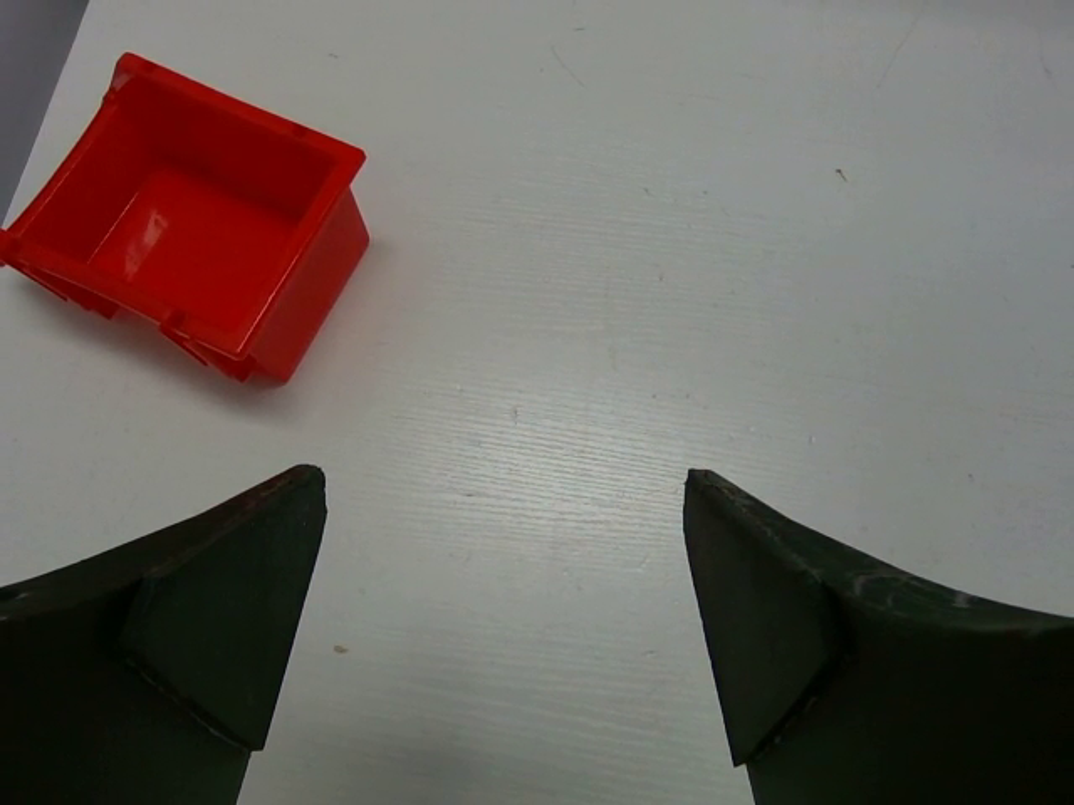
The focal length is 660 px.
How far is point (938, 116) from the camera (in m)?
0.428
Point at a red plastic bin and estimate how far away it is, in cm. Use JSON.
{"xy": [198, 213], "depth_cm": 39.6}
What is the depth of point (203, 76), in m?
0.426
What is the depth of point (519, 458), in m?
0.361
